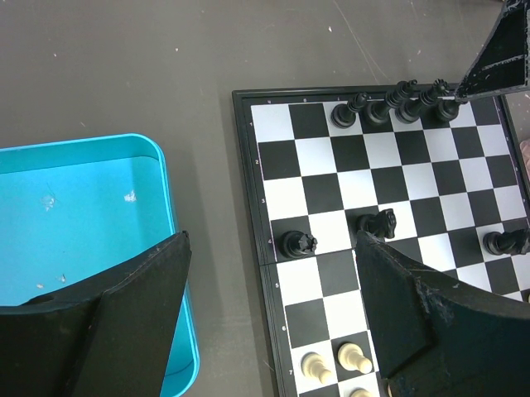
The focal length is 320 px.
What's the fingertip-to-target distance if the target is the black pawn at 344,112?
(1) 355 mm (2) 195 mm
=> (2)
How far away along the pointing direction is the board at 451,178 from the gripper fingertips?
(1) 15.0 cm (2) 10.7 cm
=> (1)
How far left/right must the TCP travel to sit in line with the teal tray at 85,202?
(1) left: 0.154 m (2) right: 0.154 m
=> (1)
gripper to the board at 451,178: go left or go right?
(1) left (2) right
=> (2)
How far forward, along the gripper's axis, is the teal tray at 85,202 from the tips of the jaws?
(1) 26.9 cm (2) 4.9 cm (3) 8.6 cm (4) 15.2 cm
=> (3)
